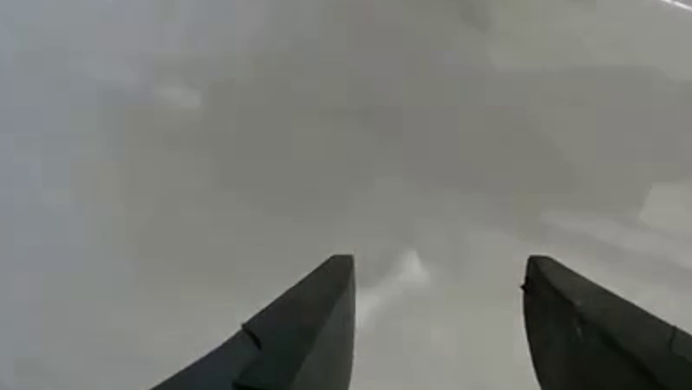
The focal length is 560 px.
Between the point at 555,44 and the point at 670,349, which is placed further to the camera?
the point at 555,44

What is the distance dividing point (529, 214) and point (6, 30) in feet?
0.405

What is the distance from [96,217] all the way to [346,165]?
62mm

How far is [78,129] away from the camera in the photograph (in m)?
0.135

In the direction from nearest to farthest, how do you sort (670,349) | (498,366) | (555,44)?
(670,349) < (555,44) < (498,366)

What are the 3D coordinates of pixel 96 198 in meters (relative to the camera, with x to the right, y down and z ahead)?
(-0.059, 0.001, 0.140)

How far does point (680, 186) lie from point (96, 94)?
0.440 ft

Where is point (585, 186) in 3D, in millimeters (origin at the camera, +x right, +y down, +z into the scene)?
(55, -2, 124)

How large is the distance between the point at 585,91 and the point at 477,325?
62 millimetres

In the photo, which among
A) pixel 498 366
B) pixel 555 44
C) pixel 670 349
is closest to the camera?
pixel 670 349

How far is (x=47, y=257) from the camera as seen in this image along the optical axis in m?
0.146

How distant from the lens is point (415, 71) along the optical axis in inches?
4.77

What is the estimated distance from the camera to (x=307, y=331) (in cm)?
7.4

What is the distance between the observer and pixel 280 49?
0.404 ft

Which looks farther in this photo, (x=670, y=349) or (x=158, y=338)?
(x=158, y=338)

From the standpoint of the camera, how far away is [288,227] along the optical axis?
0.136 m

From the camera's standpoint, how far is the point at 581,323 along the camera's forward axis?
0.258ft

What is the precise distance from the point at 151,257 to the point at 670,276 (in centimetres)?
12.6

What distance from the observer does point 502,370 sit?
0.142m

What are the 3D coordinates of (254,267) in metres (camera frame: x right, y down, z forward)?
(-0.022, 0.018, 0.140)

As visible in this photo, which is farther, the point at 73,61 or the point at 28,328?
the point at 28,328

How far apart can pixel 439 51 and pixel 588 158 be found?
0.136 ft

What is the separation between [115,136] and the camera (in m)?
0.134
